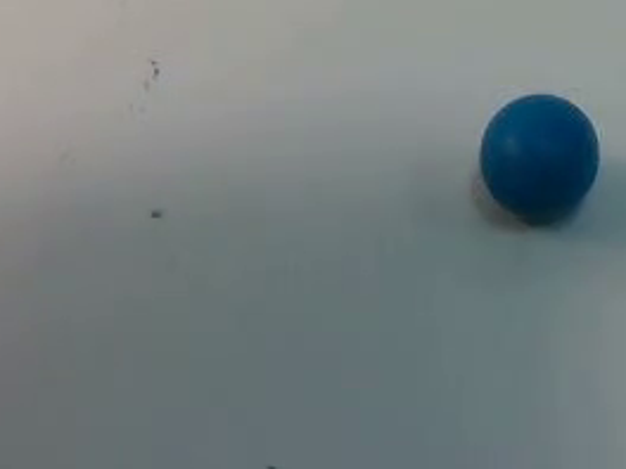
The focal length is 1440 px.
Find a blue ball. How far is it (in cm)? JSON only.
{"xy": [541, 138], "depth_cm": 47.6}
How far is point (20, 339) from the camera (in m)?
0.464
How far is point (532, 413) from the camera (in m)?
0.450
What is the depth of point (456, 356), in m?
0.463
